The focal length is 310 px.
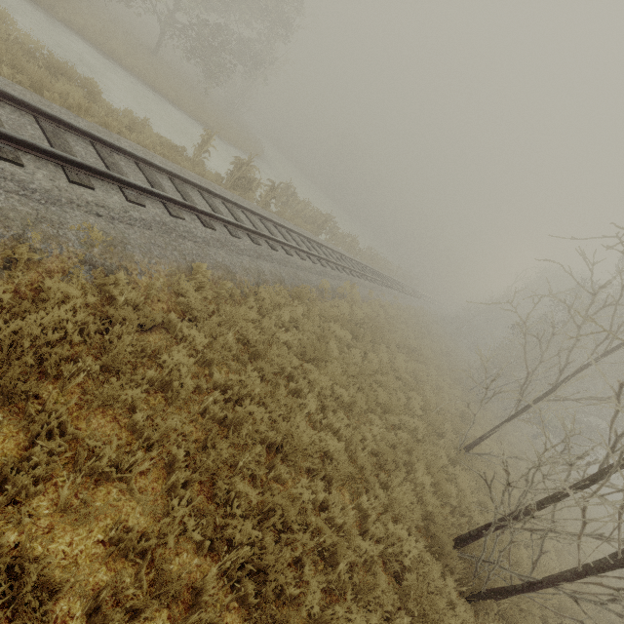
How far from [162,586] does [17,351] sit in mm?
2775

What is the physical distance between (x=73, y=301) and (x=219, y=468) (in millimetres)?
2894

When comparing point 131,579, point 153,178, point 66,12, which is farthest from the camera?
point 66,12

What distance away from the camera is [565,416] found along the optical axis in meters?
19.0

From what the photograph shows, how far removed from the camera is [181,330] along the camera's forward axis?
5430mm

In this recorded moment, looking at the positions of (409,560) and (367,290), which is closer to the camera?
(409,560)

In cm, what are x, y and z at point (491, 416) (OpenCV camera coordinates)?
(1071, 624, 1858)

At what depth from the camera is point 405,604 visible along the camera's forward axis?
474cm

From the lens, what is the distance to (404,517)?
6.06 metres

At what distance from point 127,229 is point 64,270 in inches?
64.0

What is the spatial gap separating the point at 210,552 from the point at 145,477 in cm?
112

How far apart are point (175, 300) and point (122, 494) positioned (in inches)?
139

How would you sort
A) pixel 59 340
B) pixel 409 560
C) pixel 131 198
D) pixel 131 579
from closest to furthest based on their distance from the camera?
1. pixel 131 579
2. pixel 59 340
3. pixel 409 560
4. pixel 131 198

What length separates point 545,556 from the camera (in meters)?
9.83

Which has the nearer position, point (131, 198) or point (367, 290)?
point (131, 198)

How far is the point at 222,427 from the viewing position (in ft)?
15.5

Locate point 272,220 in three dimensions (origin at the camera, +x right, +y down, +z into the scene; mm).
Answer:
(-1595, -3682, 12602)

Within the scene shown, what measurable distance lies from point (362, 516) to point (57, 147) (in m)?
8.64

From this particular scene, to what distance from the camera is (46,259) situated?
14.1ft

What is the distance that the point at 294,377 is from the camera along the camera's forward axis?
23.1 ft

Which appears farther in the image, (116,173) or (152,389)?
(116,173)

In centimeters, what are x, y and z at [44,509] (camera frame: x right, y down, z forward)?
(-244, 180, 285)
